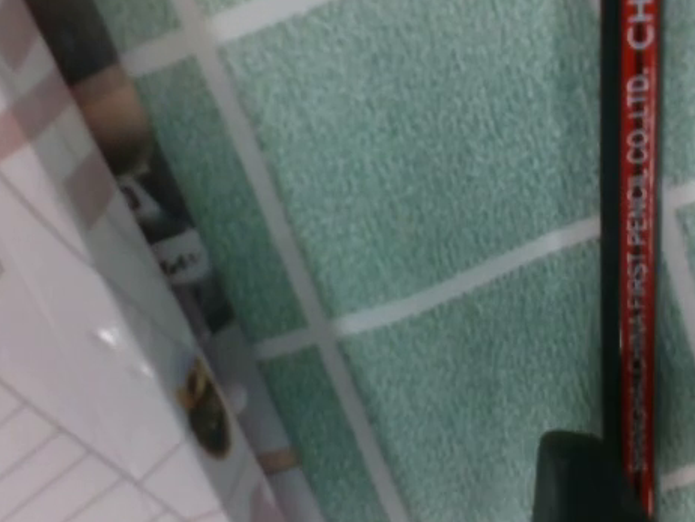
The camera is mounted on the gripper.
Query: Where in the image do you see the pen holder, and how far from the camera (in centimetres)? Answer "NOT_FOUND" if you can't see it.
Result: NOT_FOUND
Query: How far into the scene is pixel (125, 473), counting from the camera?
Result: 10.7 centimeters
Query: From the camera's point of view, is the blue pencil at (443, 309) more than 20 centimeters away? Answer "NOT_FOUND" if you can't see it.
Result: NOT_FOUND
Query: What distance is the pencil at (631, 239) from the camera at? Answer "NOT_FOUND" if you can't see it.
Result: 11.3 centimeters
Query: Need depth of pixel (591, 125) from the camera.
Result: 11.4 centimeters
